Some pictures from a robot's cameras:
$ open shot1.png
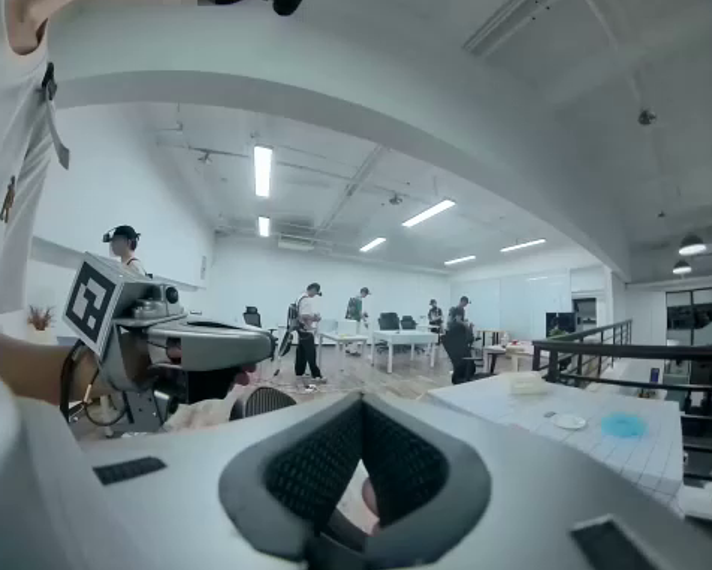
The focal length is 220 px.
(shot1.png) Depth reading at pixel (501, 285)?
Maybe 5.83 metres.
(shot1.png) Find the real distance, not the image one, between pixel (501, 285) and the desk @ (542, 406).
The distance is about 5.99 metres.
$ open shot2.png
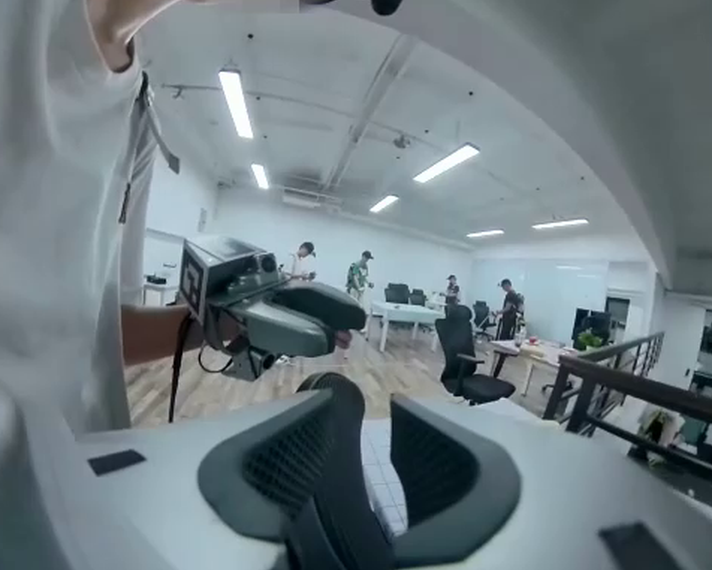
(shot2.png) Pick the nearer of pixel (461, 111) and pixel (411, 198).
Pixel (461, 111), it seems.
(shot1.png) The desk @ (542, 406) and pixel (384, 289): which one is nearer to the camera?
The desk @ (542, 406), by the look of it.
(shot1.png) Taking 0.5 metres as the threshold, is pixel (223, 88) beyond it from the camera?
yep
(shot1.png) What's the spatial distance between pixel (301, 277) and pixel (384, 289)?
approx 2.49 metres
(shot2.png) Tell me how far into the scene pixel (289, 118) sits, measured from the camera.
Depth: 2.89 metres.
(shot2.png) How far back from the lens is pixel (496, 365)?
Close to 1.90 metres.
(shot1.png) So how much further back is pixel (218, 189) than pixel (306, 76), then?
The gap is 2.96 metres.
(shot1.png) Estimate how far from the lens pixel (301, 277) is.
Its depth is about 6.16 metres.
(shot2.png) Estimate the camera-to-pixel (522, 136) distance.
Depth: 2.39 metres.
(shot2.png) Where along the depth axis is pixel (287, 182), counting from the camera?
Roughly 5.18 metres from the viewpoint.
